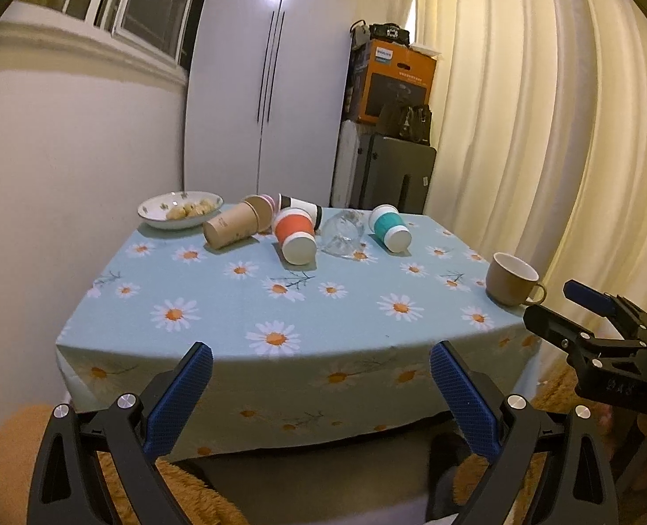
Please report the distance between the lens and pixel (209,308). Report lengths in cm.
approximately 32.3cm

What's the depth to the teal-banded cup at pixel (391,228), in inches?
approximately 21.0in

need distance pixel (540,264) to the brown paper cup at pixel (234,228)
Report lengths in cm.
approximately 100.1cm

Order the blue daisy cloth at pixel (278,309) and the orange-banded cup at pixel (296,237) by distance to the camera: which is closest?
the blue daisy cloth

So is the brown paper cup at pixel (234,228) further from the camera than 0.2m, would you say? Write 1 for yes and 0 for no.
1

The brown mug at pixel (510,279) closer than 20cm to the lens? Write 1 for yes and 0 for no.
0

